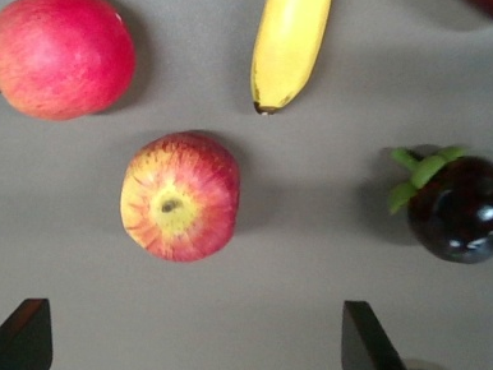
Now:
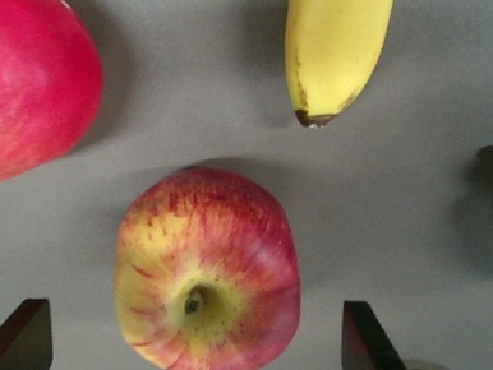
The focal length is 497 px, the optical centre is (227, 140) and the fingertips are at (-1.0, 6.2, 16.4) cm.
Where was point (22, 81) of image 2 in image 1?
[87, 58]
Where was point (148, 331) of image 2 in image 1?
[138, 219]
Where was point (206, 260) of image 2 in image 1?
[178, 180]
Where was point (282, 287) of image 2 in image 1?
[222, 204]
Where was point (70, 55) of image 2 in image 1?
[117, 48]
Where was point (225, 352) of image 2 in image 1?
[182, 241]
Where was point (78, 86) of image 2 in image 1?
[119, 66]
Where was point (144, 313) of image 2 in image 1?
[137, 207]
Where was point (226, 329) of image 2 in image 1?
[185, 227]
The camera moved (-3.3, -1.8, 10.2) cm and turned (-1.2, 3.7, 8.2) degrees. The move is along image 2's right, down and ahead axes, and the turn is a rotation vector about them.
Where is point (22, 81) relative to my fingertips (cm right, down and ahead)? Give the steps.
Match in image 1: (87, 58)
Lens distortion: small
Without the rotation = (87, 58) rotated by (1.2, -3.7, -8.2) degrees = (40, 69)
Disparity in x = 40 − 22 = 18 px
Pixels from centre = 40 − 227 = -187 px
Depth = (focal length × move right − pixels from centre × move ahead) ÷ disparity = (497 × (-3.3) − (-187) × 10.2) ÷ 18 = (-1640.1 − (-1907.4)) ÷ 18 = 267.3 ÷ 18 = 14.9 cm
Right of the camera = (x − centre x) × depth ÷ focal length = (22 − 227) × 14.9 ÷ 497 = -6.1 cm
Down from the camera = (y − centre y) × depth ÷ focal length = (81 − 140) × 14.9 ÷ 497 = -1.8 cm
Offset = (right, down, depth) − fingertips = (-6.1, -1.8, 14.9) − (-1.0, 6.2, 16.4) = (-5.1, -8.0, -1.5) cm
Is that point where the fingertips would close? no
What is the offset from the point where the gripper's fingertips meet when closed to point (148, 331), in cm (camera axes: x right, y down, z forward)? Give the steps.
Match in image 1: (138, 219)
Lens distortion: small
Without the rotation = (138, 219) rotated by (1.2, -3.7, -8.2) degrees = (117, 224)
Disparity in y = 224 − 331 = -107 px
Pixels from centre = 224 − 140 = 84 px
Depth = (focal length × move down − pixels from centre × move ahead) ÷ disparity = (497 × (-1.8) − 84 × 10.2) ÷ (-107) = (-894.6 − 856.8) ÷ (-107) = -1751.4 ÷ (-107) = 16.4 cm
Right of the camera = (x − centre x) × depth ÷ focal length = (148 − 227) × 16.4 ÷ 497 = -2.6 cm
Down from the camera = (y − centre y) × depth ÷ focal length = (331 − 140) × 16.4 ÷ 497 = 6.3 cm
Offset = (right, down, depth) − fingertips = (-2.6, 6.3, 16.4) − (-1.0, 6.2, 16.4) = (-1.6, 0.1, 0.0) cm
Is that point where the fingertips would close? yes
